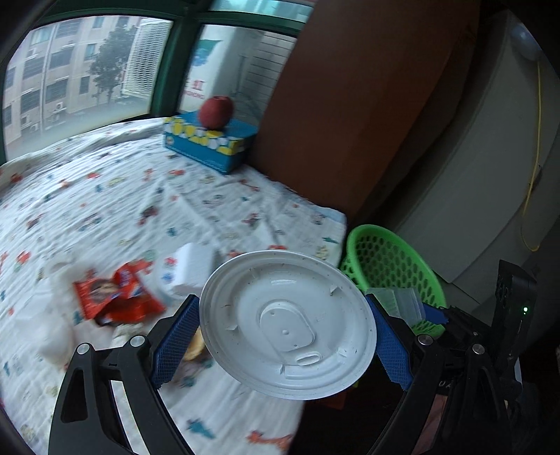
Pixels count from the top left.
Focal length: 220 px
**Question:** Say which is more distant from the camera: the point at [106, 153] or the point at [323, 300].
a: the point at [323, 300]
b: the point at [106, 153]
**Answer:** b

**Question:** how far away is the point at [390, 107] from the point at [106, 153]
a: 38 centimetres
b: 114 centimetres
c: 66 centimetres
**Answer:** c

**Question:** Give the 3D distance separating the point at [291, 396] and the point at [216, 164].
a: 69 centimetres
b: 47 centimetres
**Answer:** b

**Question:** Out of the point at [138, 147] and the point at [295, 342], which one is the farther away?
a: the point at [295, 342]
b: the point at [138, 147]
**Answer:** b

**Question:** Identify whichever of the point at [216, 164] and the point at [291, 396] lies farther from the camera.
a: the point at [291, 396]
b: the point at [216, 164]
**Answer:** b

